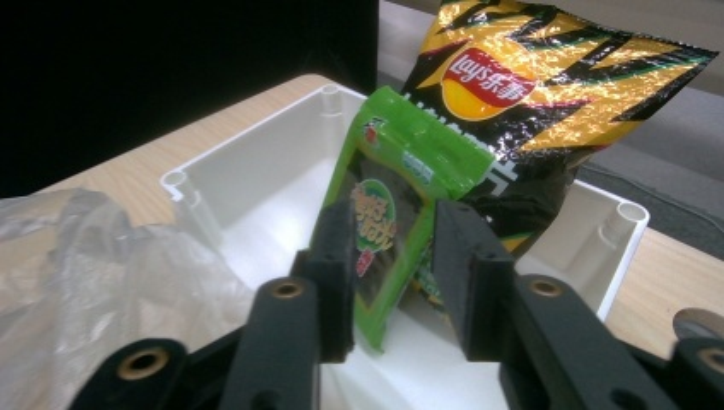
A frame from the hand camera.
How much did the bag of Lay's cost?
Can't tell from the photo
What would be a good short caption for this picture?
Robot gripper reaching for packaged snacks
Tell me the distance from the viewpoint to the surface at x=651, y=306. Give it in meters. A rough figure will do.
Approximately 0.28m
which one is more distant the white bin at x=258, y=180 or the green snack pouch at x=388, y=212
The white bin
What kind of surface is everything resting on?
It looks like a light wood-toned tabletop.
